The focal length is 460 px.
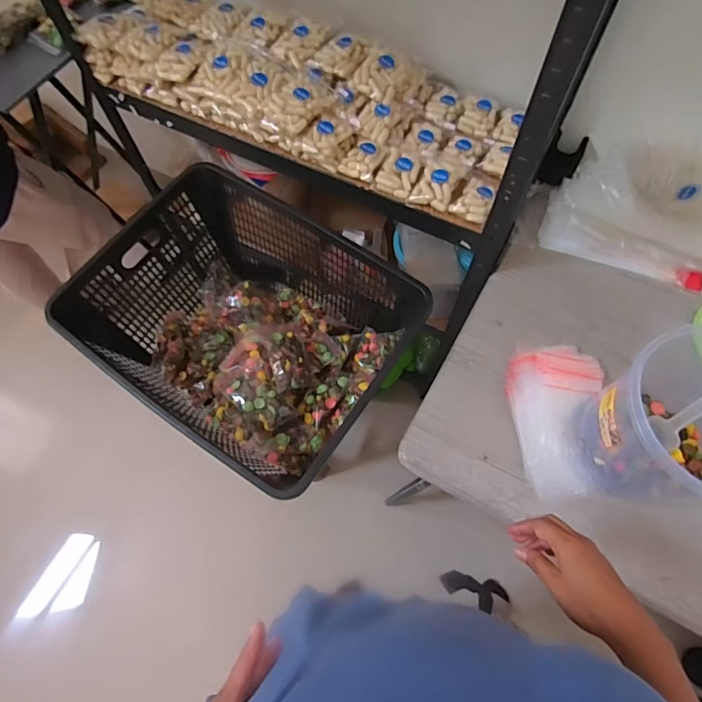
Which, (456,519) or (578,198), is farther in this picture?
(456,519)

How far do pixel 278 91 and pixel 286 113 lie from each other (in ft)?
0.169

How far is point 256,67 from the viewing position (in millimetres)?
799

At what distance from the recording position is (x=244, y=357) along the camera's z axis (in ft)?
2.912

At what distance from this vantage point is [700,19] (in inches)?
26.85

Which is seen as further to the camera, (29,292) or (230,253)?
(29,292)

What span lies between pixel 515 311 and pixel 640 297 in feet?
0.702

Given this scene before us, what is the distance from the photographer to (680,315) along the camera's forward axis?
80.8 cm

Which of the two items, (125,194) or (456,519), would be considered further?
(125,194)

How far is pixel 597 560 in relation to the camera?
42.0 cm

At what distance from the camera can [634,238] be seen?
802 mm

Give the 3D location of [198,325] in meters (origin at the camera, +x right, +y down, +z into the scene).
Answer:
(-0.354, -0.059, 1.067)

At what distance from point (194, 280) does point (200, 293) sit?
0.036 meters

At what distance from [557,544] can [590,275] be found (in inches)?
21.49

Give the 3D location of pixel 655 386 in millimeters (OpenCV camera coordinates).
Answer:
(501, 58, 755)

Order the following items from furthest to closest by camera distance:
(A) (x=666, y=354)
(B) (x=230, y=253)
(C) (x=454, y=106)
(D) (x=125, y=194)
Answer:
(D) (x=125, y=194), (B) (x=230, y=253), (C) (x=454, y=106), (A) (x=666, y=354)

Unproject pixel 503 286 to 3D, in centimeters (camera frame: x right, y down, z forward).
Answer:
(27.4, -11.6, 82.5)

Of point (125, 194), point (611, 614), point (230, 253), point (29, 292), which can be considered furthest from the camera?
point (125, 194)

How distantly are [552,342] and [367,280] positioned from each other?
1.141ft

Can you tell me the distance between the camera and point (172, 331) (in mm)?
999

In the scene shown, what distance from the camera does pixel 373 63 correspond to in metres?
0.791

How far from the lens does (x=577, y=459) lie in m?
0.684

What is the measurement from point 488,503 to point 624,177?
0.591 metres
